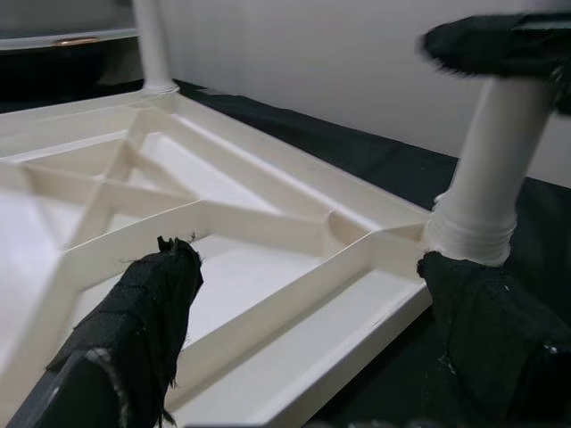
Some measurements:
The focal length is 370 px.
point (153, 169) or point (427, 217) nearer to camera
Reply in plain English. Point (427, 217), by the look of it.
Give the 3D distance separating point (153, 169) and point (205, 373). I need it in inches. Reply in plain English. Roughly 9.3 in in a straight line.
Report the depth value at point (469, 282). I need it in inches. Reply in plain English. The depth is 3.2 in.
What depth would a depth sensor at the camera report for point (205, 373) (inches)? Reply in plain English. Around 7.0 in.
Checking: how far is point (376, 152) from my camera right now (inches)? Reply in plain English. Around 18.0 in.
